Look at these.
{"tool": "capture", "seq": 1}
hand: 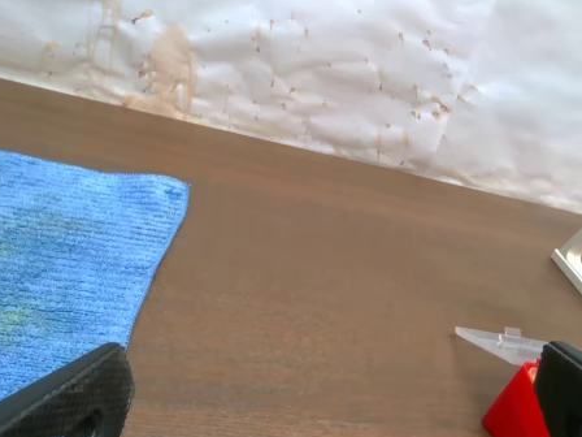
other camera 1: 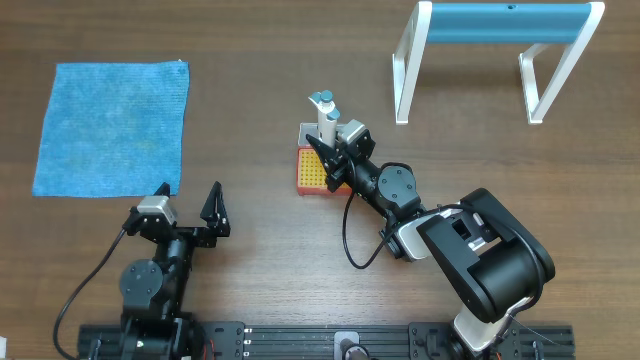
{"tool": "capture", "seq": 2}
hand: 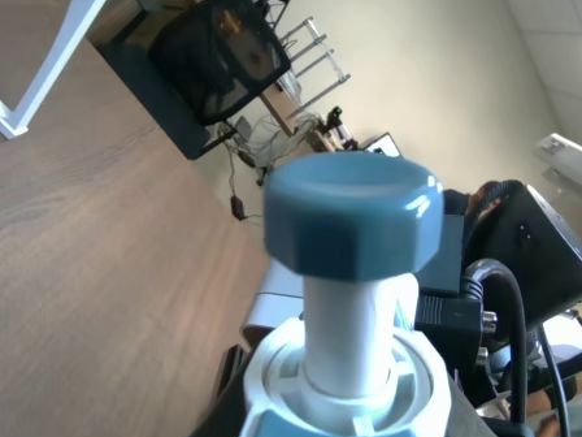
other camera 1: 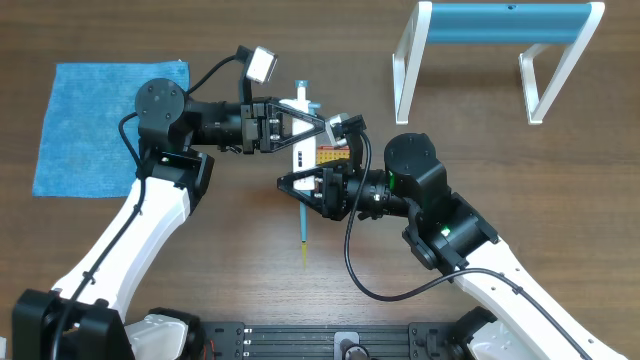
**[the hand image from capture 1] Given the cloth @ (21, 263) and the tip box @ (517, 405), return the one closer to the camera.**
tip box

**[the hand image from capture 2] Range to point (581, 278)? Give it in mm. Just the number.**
160

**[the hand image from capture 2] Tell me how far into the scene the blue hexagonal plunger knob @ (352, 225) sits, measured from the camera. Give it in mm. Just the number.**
58

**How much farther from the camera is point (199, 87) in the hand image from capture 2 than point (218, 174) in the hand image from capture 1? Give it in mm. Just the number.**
1361

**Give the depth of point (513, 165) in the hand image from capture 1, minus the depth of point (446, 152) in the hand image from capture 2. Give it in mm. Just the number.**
-3670

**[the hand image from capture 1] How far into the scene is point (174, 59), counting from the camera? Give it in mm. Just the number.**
549

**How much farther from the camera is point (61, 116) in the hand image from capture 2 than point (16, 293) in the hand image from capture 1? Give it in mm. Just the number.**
349

